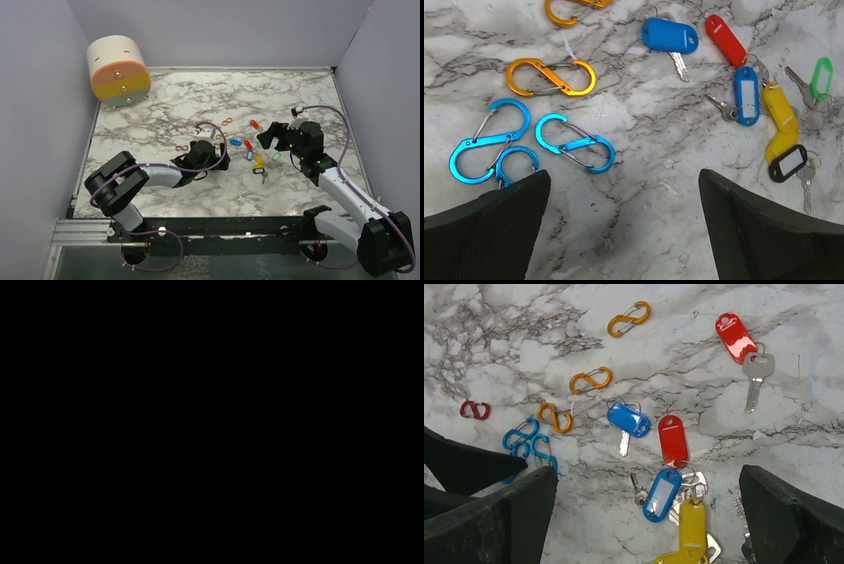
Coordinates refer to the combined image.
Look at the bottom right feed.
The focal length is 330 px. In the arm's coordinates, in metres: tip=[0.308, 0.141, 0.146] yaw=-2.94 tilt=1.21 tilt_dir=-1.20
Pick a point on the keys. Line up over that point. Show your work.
Keys: at (690, 534)
Going straight down, the gripper lands at: (719, 497)
Gap right in the picture ≈ -0.024 m
Gap up in the picture ≈ -0.028 m
Picture right, in the arm's axes = (cos(yaw), sin(yaw)) = (cos(-2.94), sin(-2.94)) = (-0.980, -0.200)
Picture up, in the arm's axes = (-sin(yaw), cos(yaw)) = (0.200, -0.980)
Move = gap right * picture right + gap up * picture up = -0.024 * (-0.980, -0.200) + (-0.028) * (0.200, -0.980) = (0.018, 0.032) m
Goal = tip + move = (0.308, 0.141) + (0.018, 0.032) = (0.326, 0.173) m
Distance to move = sqrt(0.018^2 + 0.032^2) = 0.037 m
Lined up before the move (within 0.02 m)? 0.037 >= 0.02, so no
